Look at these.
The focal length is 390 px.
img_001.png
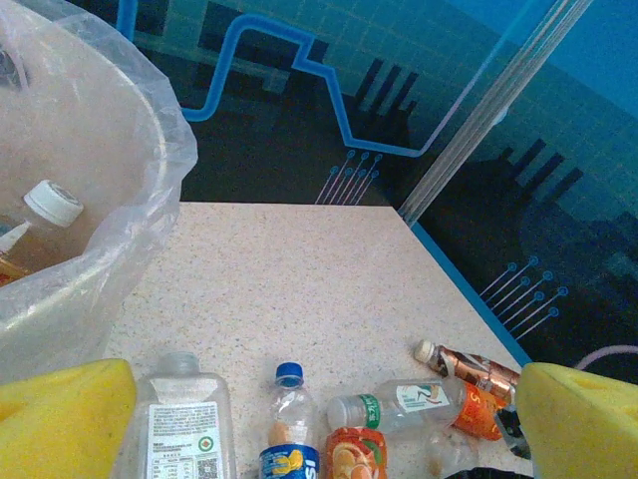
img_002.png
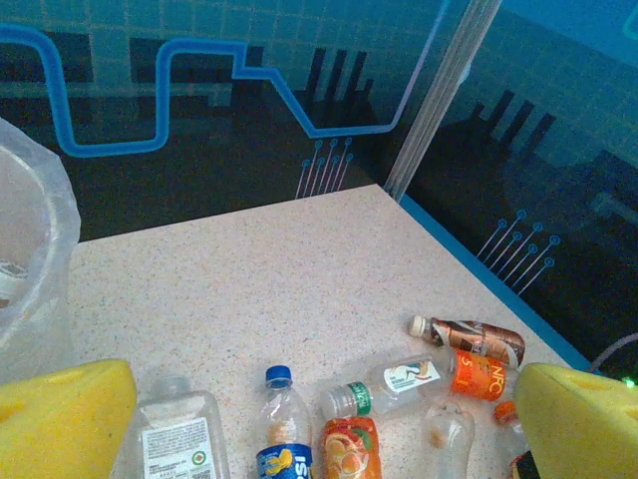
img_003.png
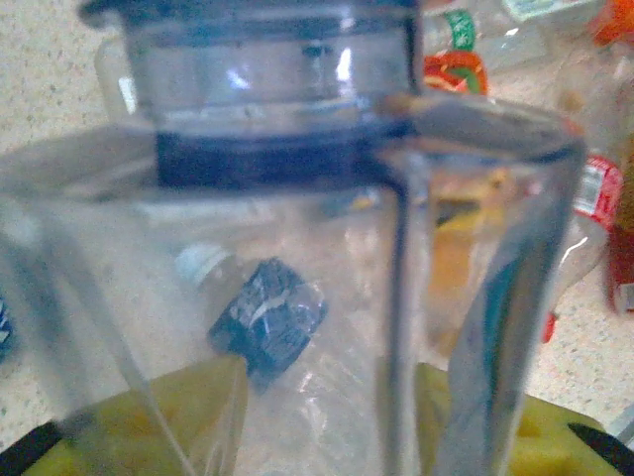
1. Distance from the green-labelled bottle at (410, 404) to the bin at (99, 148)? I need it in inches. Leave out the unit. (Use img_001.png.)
16.0
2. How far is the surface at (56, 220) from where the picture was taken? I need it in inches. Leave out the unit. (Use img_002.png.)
8.0
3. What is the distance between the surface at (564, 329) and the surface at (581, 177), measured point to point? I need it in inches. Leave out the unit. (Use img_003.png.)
4.7
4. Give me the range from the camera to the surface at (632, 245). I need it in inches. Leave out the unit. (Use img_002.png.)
23.6
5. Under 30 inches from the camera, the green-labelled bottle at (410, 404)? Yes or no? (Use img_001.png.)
Yes.
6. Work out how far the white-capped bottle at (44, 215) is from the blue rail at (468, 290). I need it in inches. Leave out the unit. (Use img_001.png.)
30.7
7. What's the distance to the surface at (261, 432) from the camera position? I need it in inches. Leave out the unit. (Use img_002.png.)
16.3
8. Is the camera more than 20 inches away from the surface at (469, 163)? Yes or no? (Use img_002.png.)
Yes.
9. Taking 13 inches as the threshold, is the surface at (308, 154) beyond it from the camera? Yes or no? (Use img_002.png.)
Yes.
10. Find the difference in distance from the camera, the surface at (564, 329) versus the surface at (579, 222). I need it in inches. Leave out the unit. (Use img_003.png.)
1.7
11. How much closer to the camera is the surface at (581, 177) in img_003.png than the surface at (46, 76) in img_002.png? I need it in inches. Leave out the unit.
6.3
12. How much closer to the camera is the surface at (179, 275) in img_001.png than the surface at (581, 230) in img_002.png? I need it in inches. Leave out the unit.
5.7
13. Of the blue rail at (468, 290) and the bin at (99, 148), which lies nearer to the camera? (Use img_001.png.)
bin
